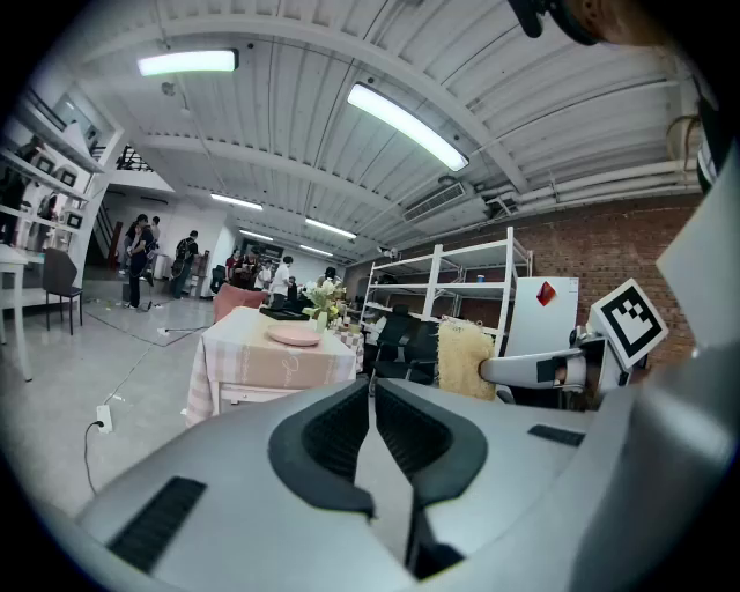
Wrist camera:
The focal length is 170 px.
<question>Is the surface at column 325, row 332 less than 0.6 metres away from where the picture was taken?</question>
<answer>No.</answer>
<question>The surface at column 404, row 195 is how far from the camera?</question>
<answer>2.68 metres.</answer>
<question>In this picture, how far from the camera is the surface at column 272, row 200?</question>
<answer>3.56 metres.</answer>
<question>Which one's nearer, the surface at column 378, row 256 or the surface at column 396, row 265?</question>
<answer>The surface at column 396, row 265.</answer>
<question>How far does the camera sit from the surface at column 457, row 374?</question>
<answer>0.17 metres.</answer>
